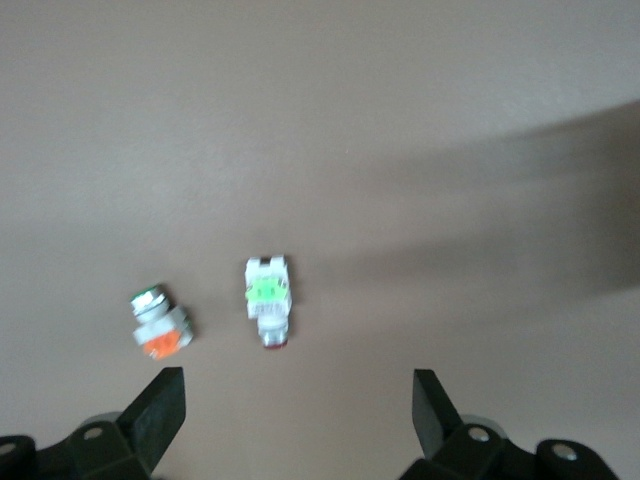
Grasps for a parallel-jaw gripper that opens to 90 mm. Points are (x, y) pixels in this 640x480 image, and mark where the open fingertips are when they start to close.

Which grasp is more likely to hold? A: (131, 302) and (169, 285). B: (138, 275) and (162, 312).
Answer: A

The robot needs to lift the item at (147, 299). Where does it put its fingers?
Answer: [[131, 281], [194, 351]]

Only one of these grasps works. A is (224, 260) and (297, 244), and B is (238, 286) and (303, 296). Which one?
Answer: B

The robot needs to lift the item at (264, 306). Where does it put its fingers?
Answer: [[241, 302], [302, 297]]

